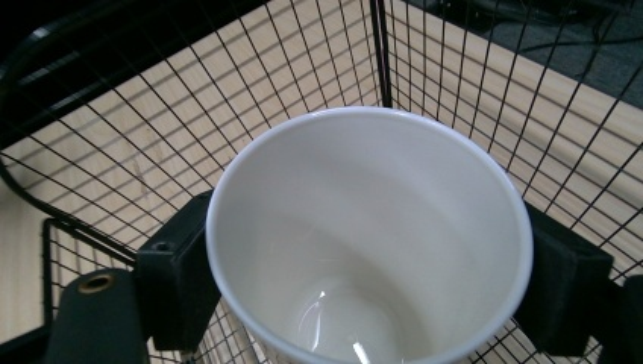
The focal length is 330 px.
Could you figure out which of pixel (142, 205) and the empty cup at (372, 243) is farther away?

The more distant is pixel (142, 205).

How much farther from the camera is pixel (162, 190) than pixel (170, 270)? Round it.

Close to 23 cm.

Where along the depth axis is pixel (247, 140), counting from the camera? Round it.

Somewhere near 31 cm.

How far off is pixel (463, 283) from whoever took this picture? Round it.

About 8 cm.

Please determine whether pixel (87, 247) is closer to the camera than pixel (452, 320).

nope

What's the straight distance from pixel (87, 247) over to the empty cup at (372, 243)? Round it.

The distance is about 28 cm.

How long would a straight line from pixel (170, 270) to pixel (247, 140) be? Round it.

approx 25 cm

